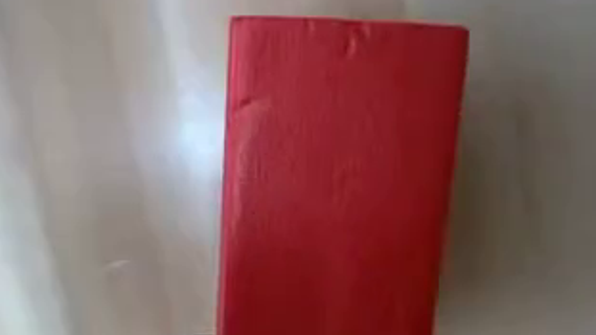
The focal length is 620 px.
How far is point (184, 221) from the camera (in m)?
0.124
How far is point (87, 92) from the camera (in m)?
0.121
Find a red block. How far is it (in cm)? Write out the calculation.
Pixel: (343, 87)
Endpoints: (222, 235), (442, 246)
Apparent span = √((442 − 222)² + (246 − 235)²) = 220 px
Physical span ≈ 2.8 cm
Depth = focal length × physical span / apparent span = 620 × 2.8 / 220 = 7.9 cm
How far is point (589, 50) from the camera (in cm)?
10.5
